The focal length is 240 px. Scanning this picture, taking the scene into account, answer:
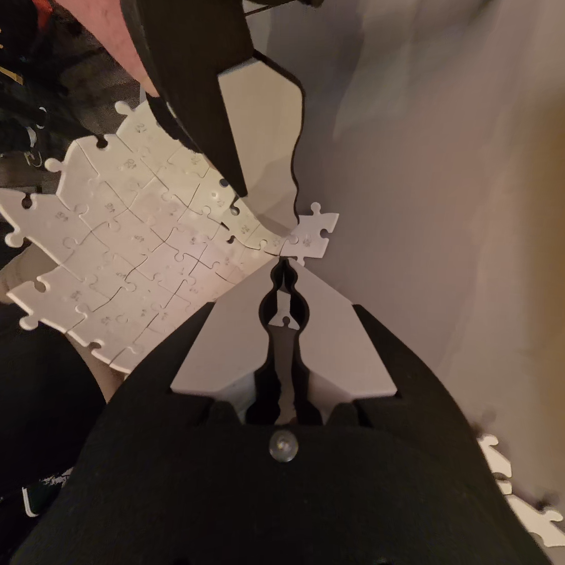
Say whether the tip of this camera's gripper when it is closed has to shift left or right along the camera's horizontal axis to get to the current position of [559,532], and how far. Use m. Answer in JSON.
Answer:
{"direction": "right", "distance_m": 0.126}

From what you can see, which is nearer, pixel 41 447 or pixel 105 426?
pixel 105 426

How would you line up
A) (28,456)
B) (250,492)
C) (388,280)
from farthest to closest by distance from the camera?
(28,456) → (388,280) → (250,492)

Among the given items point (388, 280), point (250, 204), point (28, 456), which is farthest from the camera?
point (28, 456)

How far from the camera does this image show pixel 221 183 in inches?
5.82

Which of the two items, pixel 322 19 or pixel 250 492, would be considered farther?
pixel 322 19

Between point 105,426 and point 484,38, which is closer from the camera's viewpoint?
point 105,426

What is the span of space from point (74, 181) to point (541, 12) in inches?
8.91

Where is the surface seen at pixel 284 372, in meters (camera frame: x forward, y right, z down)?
(0.161, 0.001, 0.061)

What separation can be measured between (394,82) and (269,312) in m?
0.139

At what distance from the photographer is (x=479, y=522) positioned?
0.132 feet

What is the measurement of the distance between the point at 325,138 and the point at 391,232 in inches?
2.74

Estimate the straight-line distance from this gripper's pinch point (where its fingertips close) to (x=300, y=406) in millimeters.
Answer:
98

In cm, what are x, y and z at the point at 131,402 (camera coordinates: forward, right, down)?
(6.1, -3.8, 3.1)

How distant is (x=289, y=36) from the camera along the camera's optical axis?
0.147m

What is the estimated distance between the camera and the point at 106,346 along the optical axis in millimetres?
120

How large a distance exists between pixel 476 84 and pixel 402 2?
0.197 feet

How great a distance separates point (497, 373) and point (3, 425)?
350 millimetres

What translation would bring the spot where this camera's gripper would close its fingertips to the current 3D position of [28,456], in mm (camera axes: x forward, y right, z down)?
(43, -210, 158)

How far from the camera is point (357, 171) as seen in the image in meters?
0.137

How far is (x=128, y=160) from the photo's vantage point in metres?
0.126

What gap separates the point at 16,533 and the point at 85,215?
0.811 ft

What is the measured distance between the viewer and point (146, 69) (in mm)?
59

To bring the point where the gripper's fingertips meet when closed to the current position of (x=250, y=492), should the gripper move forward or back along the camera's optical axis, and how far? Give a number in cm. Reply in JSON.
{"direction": "back", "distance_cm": 10.9}

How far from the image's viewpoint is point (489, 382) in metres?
0.119

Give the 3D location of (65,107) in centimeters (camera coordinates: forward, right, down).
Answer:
(116.7, -107.0, -86.1)

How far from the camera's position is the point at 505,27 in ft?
0.358
